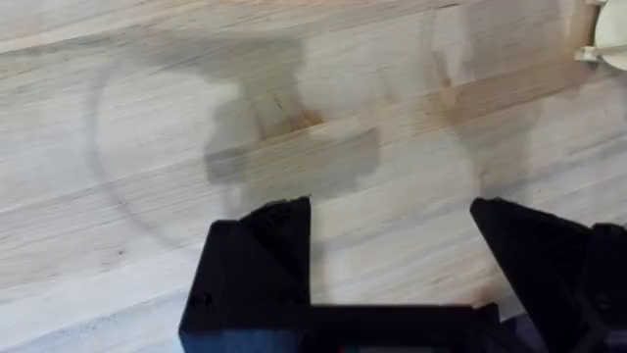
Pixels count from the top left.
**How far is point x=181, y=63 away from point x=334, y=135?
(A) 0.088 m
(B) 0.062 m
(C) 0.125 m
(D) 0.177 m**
(D)

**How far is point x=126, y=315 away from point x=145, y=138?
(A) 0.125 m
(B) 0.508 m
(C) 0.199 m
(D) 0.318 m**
(C)

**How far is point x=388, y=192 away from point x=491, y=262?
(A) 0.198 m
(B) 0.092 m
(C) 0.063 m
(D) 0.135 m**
(A)

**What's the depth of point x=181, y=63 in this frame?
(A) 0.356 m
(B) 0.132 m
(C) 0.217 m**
(A)

